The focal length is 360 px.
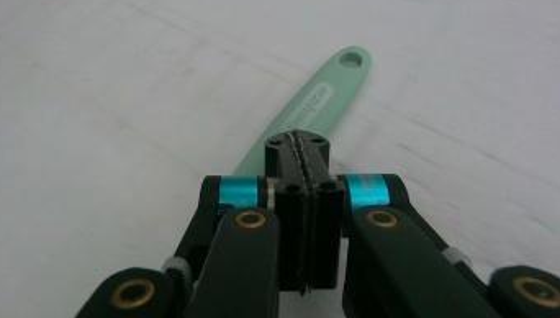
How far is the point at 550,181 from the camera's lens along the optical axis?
106mm

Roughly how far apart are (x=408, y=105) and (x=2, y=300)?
140 mm

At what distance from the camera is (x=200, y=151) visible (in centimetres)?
11.9

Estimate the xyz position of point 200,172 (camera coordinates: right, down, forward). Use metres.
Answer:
(-0.026, 0.005, 0.116)

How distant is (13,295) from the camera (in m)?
0.10

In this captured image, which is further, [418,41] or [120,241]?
[418,41]

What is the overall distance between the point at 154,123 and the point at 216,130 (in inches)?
0.95

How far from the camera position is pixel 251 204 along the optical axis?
79 mm

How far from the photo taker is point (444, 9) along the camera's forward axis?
14.1 cm

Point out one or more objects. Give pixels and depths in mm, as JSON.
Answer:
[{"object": "handle", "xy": [315, 104], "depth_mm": 122}]

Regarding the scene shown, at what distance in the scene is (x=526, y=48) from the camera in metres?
0.13

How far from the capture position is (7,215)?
0.373 ft

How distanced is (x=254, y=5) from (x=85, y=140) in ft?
0.29

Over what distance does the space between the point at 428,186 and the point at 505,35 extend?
2.74 inches

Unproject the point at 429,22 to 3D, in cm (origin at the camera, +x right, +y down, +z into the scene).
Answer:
(5.7, -5.3, 13.9)

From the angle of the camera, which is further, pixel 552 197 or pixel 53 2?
pixel 53 2

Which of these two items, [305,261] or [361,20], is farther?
[361,20]

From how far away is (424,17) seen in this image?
5.53 inches
